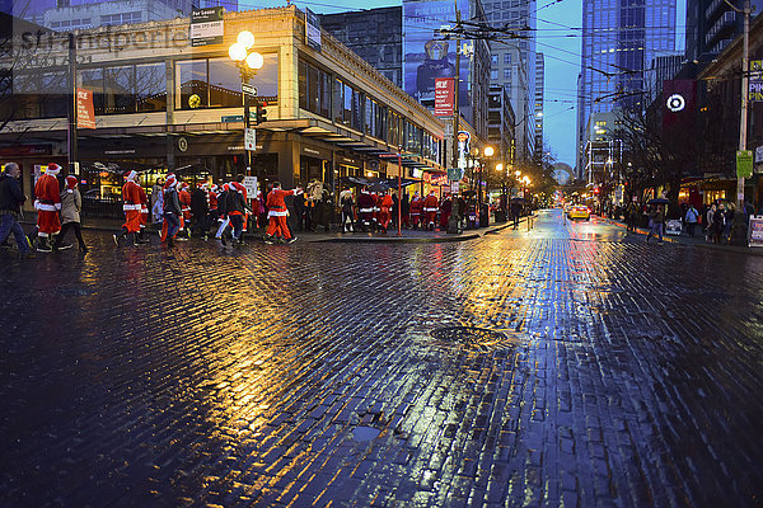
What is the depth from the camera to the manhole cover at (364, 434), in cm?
359.8
